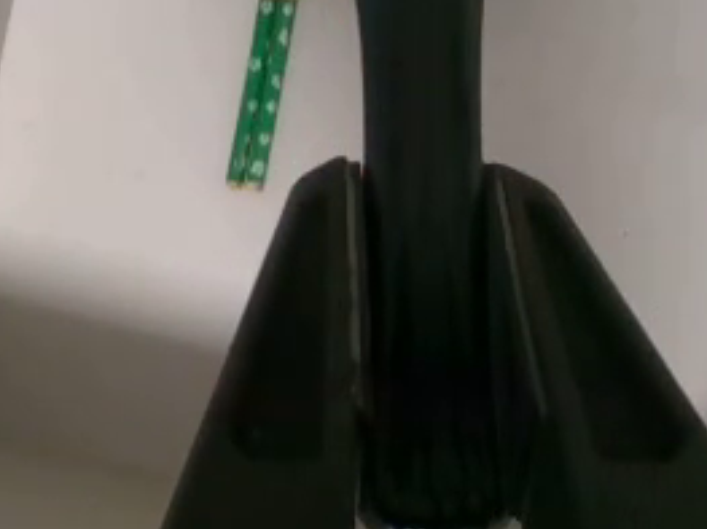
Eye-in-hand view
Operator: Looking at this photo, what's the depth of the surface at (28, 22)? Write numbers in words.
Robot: Thirty-four centimetres
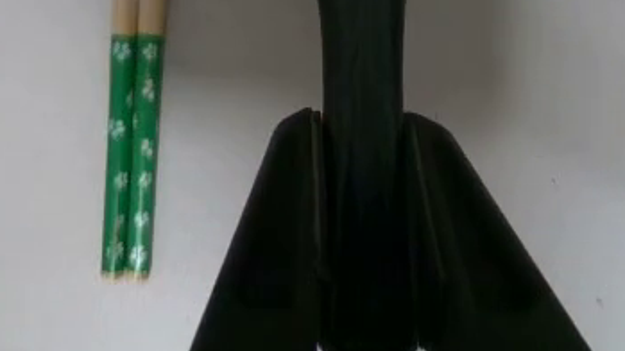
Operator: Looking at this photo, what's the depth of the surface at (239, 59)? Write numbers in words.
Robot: Seventeen centimetres
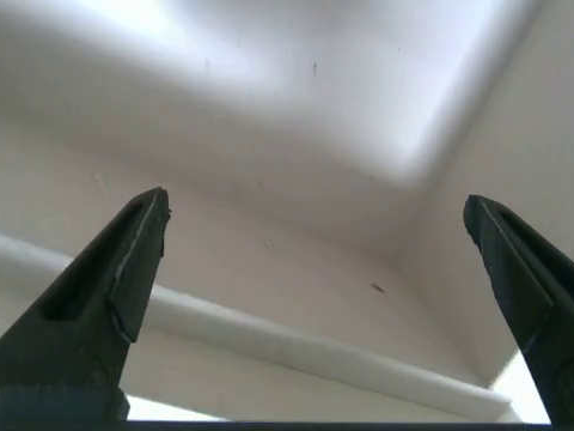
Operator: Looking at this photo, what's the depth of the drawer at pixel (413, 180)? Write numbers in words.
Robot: Twenty-nine centimetres
